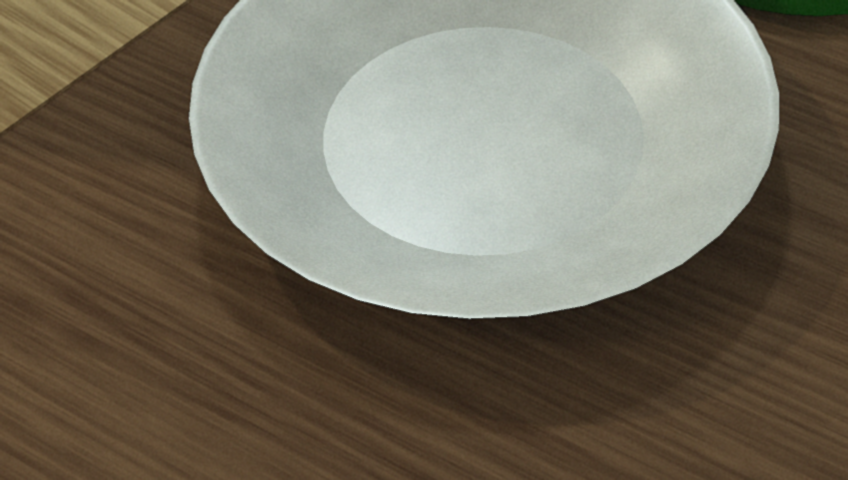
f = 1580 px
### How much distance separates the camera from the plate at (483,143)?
Looks like 45.0 centimeters.

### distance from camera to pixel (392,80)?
It's roughly 46.8 centimeters from the lens.

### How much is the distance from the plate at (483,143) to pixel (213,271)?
Looks like 8.5 centimeters.

